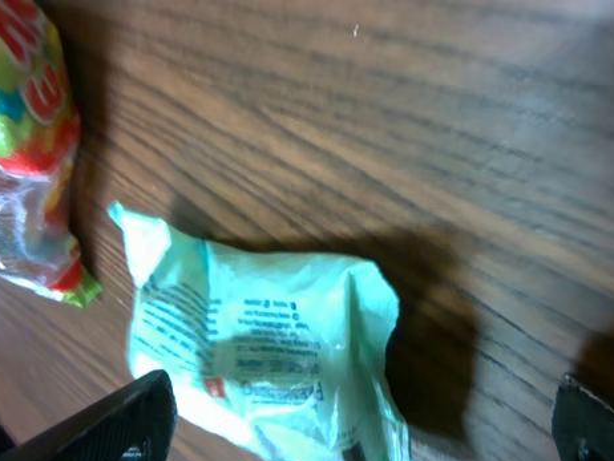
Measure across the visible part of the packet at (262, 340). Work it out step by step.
Physical span: about 5.2 cm
Edges: (239, 443), (282, 253)
Apparent span = sqrt((282 - 239)^2 + (443 - 253)^2) = 195 px
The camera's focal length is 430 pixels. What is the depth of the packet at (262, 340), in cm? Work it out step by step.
Distance = focal length * physical span / apparent span = 430 * 5.2 / 195 = 11.5 cm
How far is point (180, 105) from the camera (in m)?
0.149
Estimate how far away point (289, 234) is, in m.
0.136
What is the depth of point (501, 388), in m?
0.111
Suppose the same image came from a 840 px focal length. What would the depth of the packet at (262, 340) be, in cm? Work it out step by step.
Distance = focal length * physical span / apparent span = 840 * 5.2 / 195 = 22.4 cm
